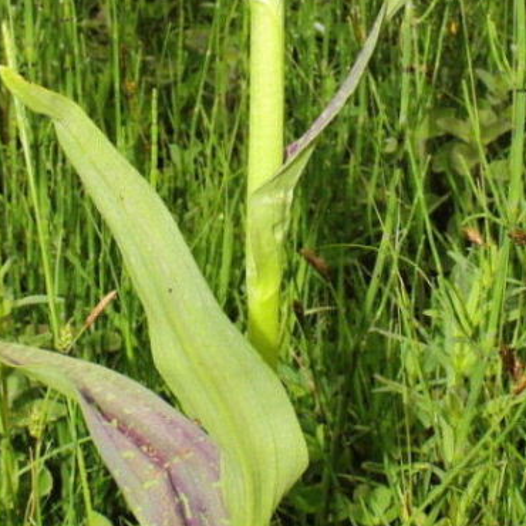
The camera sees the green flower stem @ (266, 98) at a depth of 67.7 cm.
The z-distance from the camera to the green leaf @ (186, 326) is 64.7 cm.
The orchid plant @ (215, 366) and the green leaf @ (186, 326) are 1.4 cm apart.
